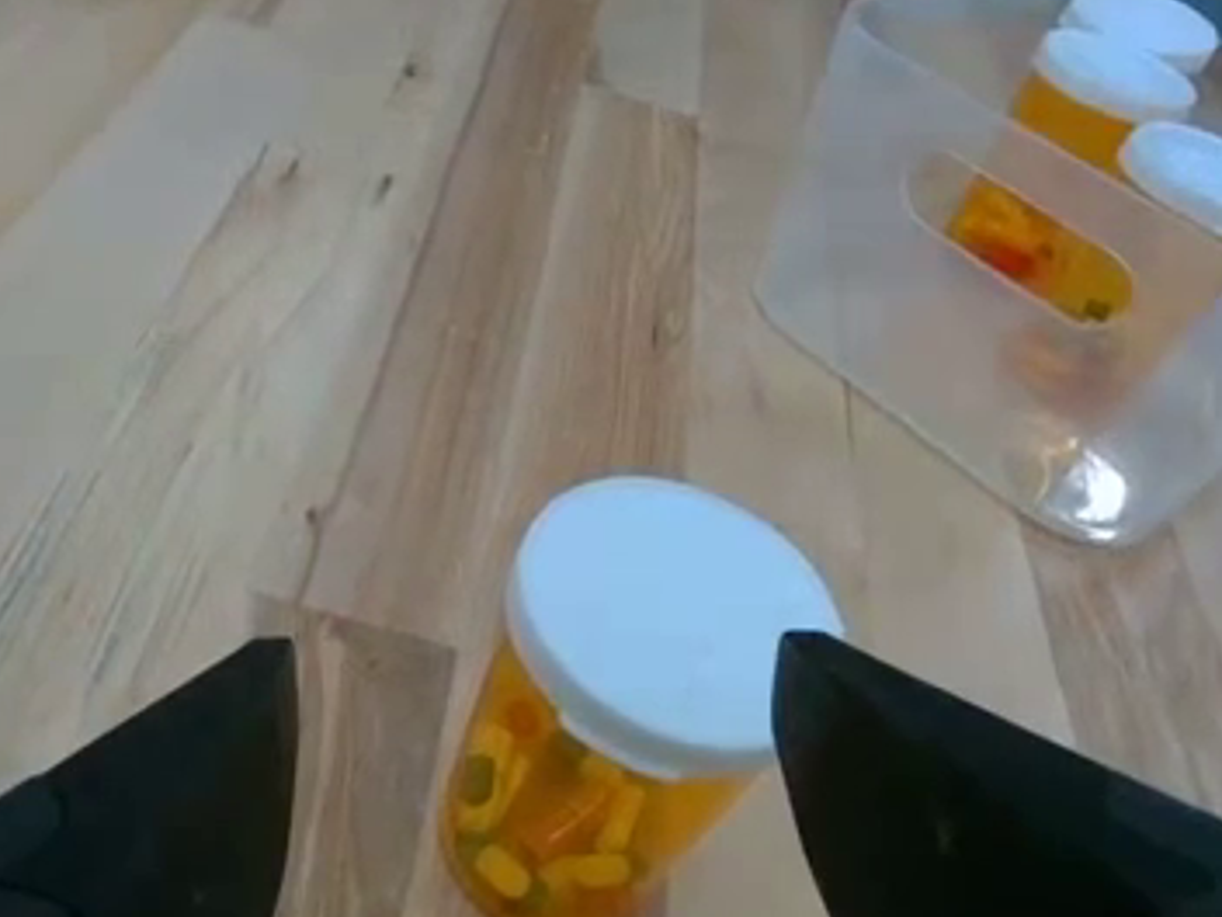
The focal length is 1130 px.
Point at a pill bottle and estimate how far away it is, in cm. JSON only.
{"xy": [619, 745], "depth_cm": 14.3}
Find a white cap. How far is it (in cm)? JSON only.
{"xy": [664, 585], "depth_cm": 15.5}
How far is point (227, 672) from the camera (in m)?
0.098
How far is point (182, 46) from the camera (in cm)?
36.7
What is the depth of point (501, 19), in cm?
43.4
